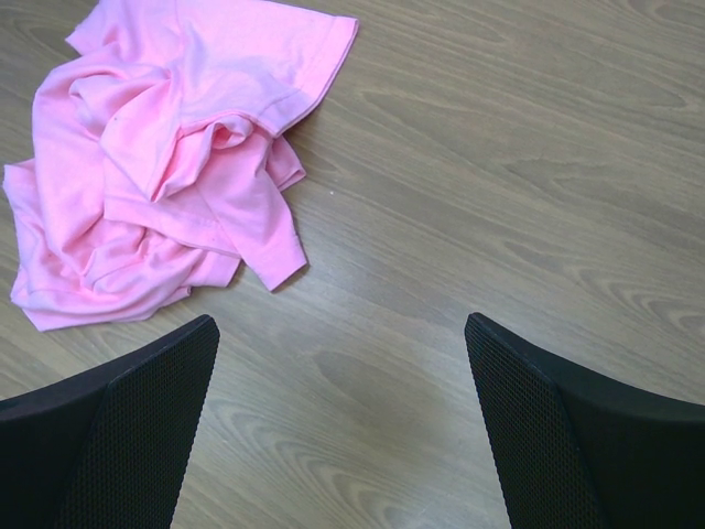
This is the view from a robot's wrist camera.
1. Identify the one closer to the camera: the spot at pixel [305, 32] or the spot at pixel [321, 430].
the spot at pixel [321, 430]
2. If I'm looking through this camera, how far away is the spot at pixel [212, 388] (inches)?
~13.1 inches
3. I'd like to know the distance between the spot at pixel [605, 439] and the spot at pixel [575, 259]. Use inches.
~11.3 inches
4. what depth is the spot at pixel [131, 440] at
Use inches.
~3.7 inches
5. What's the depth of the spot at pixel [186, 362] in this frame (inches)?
~4.9 inches
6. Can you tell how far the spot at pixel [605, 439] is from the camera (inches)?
~2.6 inches
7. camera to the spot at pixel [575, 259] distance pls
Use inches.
~12.7 inches
